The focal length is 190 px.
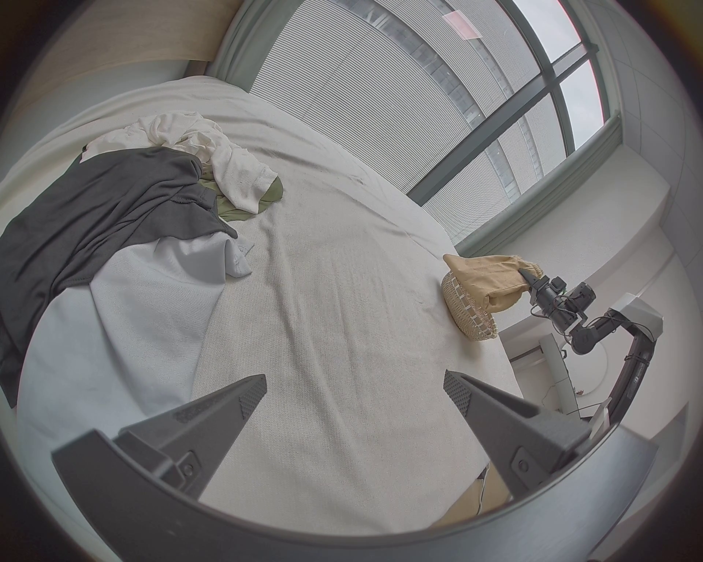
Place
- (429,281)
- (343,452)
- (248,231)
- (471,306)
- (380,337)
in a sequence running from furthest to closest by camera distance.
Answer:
(429,281)
(471,306)
(380,337)
(248,231)
(343,452)

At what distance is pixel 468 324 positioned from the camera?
0.478 metres

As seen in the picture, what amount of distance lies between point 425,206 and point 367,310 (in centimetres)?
136.2

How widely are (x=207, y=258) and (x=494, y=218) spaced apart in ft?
6.619

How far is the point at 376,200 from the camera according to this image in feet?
2.241

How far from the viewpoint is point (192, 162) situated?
174 millimetres

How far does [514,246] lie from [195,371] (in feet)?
7.715

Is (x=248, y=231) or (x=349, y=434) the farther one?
(x=248, y=231)

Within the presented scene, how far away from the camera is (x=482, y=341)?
0.611 metres

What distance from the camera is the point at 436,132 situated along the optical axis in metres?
1.012

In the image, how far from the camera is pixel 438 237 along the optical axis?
107.7 cm

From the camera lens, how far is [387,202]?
77.7cm

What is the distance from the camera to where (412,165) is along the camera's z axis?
1207mm

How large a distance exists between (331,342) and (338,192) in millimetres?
419

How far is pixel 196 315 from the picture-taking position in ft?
0.499

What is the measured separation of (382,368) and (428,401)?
0.126m

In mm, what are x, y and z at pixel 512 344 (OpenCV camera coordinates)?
(1882, 740, 1709)

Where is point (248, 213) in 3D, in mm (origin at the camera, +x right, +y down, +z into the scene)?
(-166, -110, 274)

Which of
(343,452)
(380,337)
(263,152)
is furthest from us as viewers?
(263,152)

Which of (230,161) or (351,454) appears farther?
(230,161)

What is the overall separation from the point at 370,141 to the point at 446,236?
0.860 metres

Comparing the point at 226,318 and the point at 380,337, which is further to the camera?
the point at 380,337

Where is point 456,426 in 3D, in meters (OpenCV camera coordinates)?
(0.217, 0.298, 0.298)
